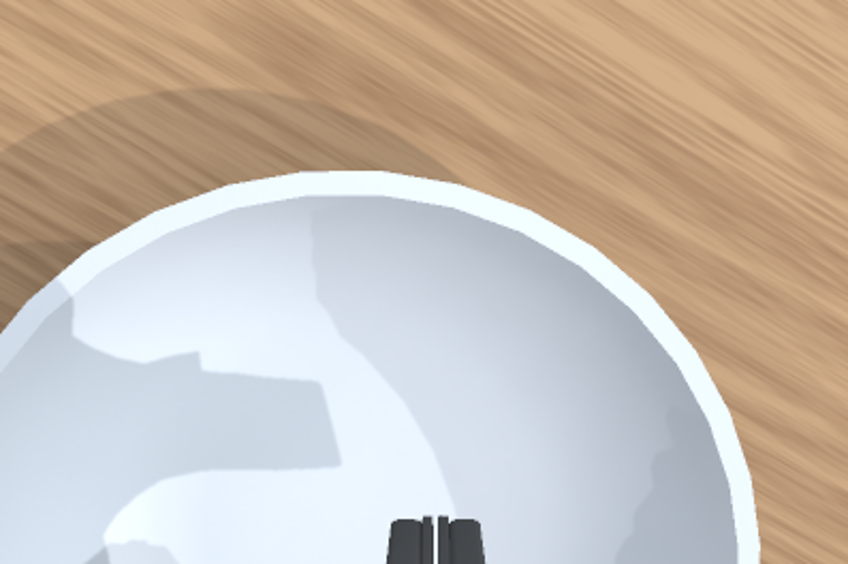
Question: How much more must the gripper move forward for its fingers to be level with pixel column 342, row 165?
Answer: 4 cm

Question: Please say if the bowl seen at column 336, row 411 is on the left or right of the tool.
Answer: Left

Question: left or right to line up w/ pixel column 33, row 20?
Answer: Left

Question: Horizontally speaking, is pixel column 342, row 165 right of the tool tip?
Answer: No

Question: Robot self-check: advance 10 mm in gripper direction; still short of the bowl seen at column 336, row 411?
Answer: Yes

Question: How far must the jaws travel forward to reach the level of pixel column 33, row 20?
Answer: 4 cm

